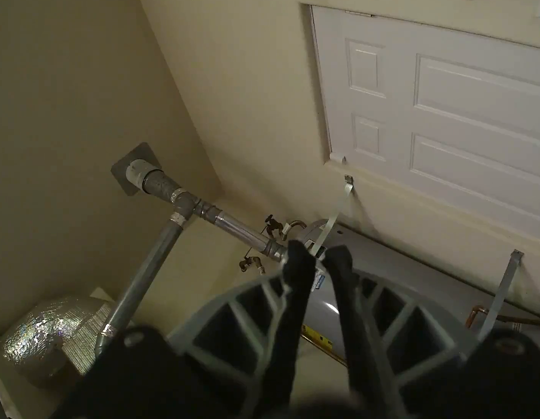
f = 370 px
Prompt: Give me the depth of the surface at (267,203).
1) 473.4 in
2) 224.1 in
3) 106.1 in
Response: 3

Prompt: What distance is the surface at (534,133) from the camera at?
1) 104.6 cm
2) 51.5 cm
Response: 1

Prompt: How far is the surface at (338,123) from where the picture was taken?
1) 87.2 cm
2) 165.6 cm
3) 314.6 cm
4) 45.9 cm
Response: 2

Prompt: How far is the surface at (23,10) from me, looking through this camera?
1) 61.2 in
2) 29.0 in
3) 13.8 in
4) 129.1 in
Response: 1

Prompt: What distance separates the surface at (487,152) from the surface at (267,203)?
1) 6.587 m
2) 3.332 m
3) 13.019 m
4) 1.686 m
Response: 4

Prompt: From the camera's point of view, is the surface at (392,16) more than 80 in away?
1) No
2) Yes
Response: 1

